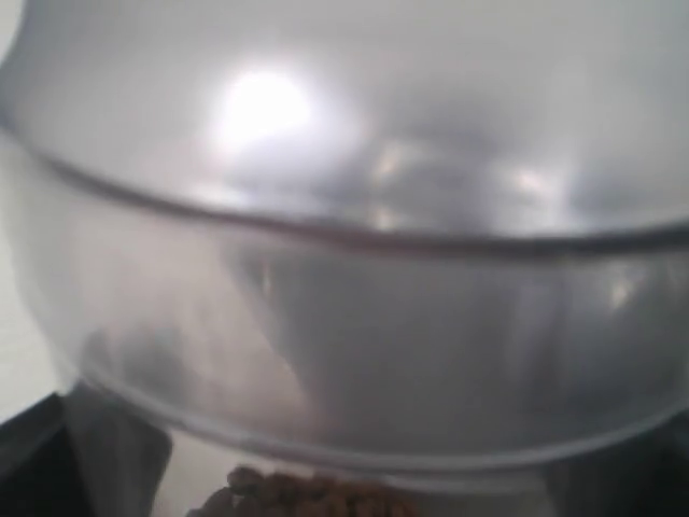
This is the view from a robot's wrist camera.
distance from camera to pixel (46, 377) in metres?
0.202
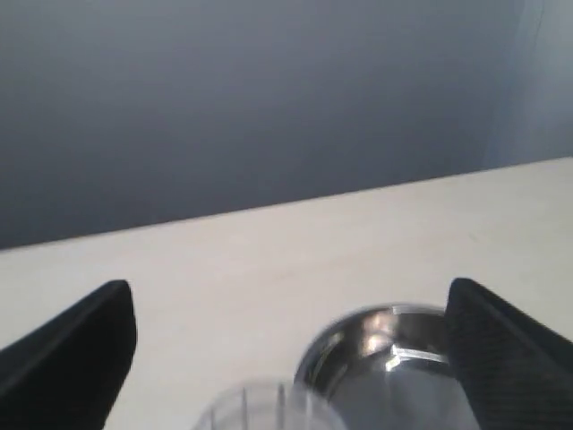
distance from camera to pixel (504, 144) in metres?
1.169
